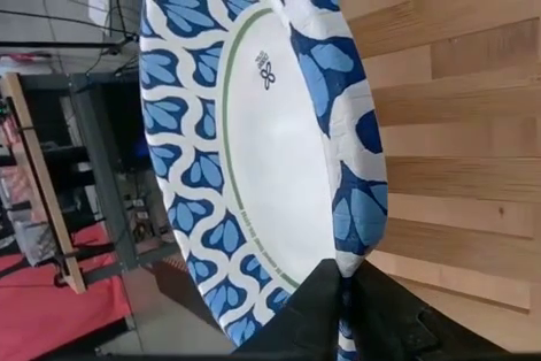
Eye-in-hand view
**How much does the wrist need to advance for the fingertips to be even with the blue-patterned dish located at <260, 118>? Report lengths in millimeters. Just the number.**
100

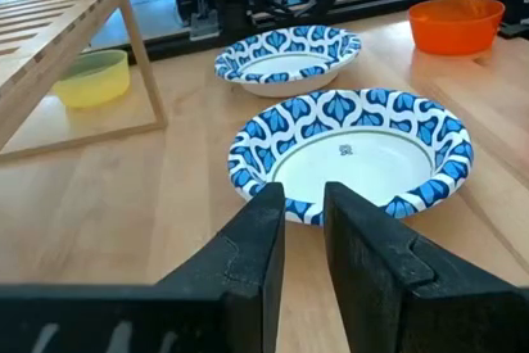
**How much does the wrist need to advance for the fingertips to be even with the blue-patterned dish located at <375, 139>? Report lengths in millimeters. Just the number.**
256

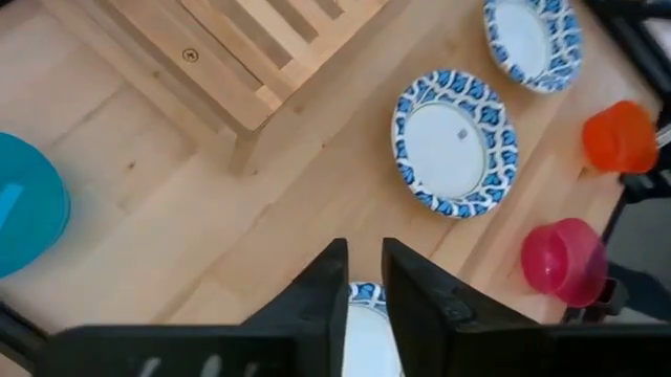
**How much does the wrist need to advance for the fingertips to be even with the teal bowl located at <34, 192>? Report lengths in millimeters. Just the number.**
175

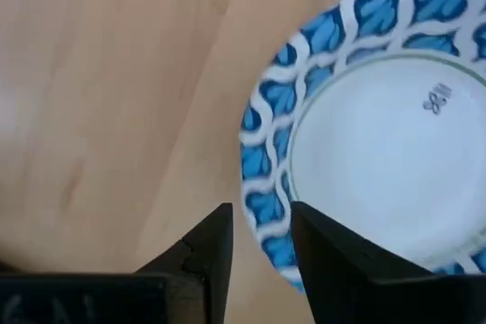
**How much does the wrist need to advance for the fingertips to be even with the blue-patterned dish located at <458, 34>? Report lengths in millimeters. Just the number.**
62

